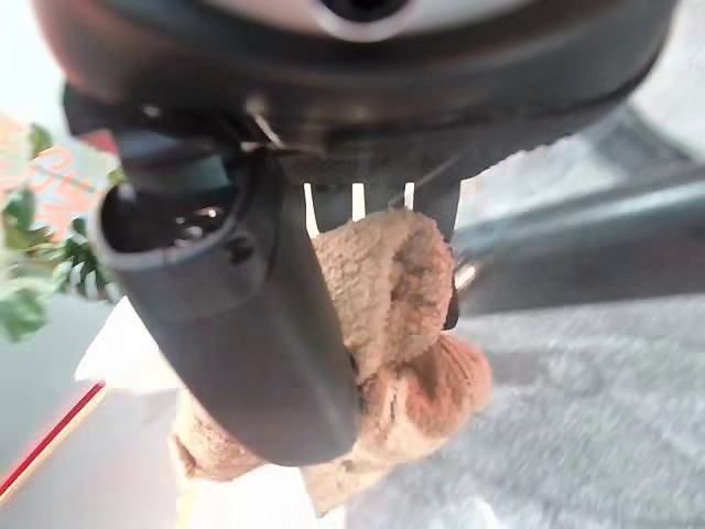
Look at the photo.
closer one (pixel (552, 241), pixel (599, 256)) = pixel (599, 256)
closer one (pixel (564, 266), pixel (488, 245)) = pixel (564, 266)
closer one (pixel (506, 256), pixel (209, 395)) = pixel (209, 395)
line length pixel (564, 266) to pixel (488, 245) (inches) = 2
